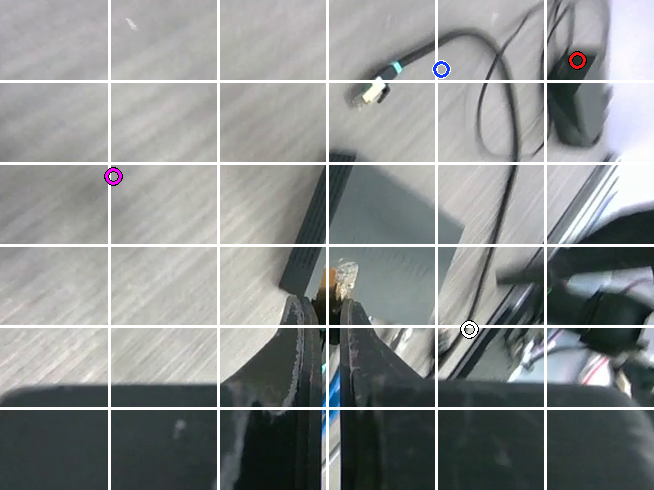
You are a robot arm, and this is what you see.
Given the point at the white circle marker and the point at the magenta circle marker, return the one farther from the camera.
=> point at the white circle marker
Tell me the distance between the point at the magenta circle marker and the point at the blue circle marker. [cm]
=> 26.5
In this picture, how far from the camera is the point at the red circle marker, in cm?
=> 46.9
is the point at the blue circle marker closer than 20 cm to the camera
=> No.
